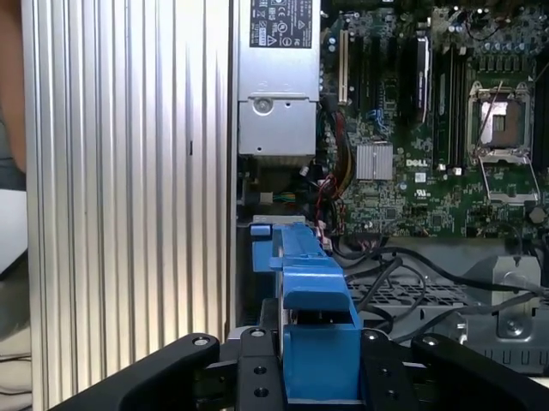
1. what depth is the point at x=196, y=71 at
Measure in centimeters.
Roughly 43.5 cm.
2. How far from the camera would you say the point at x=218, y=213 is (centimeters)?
About 44.1 cm.
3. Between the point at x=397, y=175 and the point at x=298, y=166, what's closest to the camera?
The point at x=298, y=166 is the nearer one.
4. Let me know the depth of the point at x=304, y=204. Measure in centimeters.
I'd estimate 37.2 cm.
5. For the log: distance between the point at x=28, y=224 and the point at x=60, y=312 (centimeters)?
12.2 cm
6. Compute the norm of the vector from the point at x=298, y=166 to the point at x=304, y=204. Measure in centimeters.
About 4.1 cm apart.
